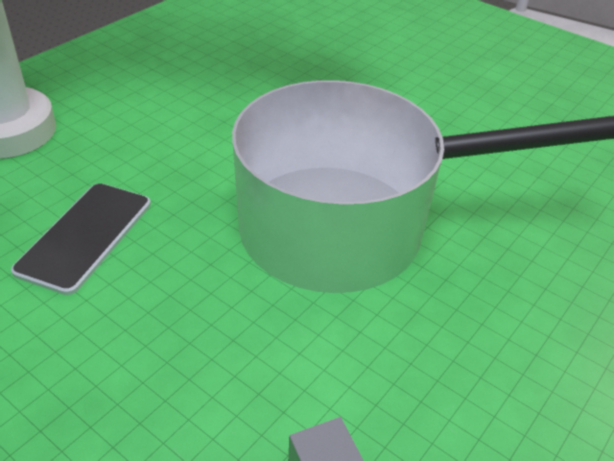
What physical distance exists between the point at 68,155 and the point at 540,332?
1.810 feet

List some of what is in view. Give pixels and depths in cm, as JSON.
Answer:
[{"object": "pot", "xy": [353, 164], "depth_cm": 77.9}]

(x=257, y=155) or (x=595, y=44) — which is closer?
(x=257, y=155)

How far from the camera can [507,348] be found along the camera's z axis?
0.610 metres

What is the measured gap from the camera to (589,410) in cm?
56.6

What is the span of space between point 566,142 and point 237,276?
33.8 cm

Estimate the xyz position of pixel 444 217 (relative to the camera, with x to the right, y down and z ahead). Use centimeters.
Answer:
(15.0, -1.4, 73.7)

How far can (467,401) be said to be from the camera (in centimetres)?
56.7

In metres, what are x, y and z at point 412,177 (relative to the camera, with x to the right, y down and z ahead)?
(0.113, -0.057, 0.726)

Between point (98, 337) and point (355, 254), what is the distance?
0.240 meters

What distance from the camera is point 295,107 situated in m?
0.723

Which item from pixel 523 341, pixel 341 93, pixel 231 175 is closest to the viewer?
pixel 523 341

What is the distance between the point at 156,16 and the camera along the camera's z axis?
105.7cm

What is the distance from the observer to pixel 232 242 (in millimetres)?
695

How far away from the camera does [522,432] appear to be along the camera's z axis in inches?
21.57

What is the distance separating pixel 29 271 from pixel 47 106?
0.248 metres

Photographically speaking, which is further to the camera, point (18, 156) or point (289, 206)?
point (18, 156)

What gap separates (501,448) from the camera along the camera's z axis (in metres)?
0.537
